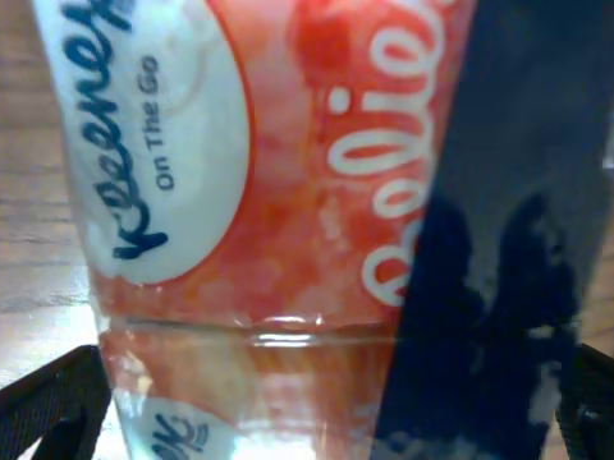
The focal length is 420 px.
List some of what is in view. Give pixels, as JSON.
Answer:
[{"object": "Kleenex pack", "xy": [273, 192]}]

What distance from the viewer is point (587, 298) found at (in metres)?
0.117

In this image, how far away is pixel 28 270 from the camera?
12.5 centimetres

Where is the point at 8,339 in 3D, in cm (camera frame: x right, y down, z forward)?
(-9.3, 3.4, 13.5)

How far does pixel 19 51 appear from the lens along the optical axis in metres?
0.103

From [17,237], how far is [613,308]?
0.174m

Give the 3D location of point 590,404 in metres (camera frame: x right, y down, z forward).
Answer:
(0.055, 0.034, 0.077)

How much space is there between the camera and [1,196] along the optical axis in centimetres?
11.7

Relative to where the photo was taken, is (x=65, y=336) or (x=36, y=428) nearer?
(x=36, y=428)

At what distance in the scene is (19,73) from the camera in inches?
4.12

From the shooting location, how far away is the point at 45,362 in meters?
0.137

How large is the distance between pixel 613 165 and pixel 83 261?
14.7cm

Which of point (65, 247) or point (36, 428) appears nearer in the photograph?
point (36, 428)

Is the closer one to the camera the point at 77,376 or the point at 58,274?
the point at 77,376

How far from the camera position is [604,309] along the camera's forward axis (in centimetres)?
11.8

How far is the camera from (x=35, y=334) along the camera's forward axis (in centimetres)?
13.4
